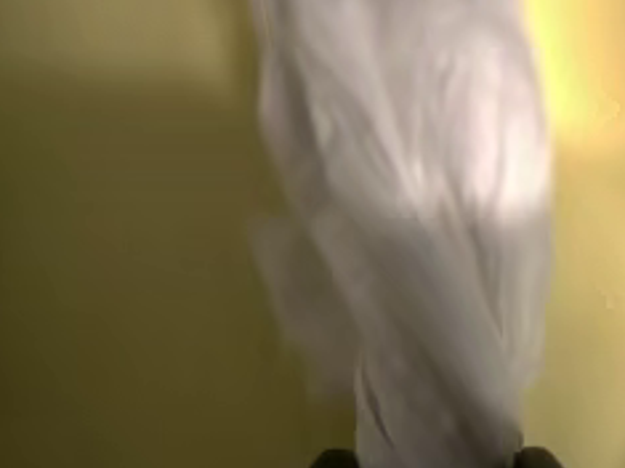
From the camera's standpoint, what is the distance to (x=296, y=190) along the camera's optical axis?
0.305 ft

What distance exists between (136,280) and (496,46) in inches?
2.06

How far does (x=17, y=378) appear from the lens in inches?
4.32

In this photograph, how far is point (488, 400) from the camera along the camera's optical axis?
0.086 metres

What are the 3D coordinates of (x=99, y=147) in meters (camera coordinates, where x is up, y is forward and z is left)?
(0.011, 0.111, 0.026)

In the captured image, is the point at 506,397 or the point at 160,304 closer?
the point at 506,397

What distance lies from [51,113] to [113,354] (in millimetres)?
31

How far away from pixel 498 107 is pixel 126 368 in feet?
0.181

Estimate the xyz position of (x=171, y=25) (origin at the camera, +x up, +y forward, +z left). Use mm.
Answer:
(27, 112, 18)

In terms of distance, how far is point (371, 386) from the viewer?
88 mm

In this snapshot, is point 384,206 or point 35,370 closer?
point 384,206

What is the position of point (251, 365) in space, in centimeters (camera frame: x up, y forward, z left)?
(-1.6, 10.9, 0.7)

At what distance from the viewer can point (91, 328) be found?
0.361 ft

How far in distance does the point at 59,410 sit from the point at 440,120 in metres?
0.058

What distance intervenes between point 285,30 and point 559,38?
39 millimetres

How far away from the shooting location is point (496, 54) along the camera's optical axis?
0.090 meters

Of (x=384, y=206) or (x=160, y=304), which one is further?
(x=160, y=304)

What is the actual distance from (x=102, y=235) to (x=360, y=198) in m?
0.038

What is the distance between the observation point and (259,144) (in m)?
0.111

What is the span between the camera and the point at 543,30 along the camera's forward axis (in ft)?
0.356

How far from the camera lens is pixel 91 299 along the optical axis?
0.110 m
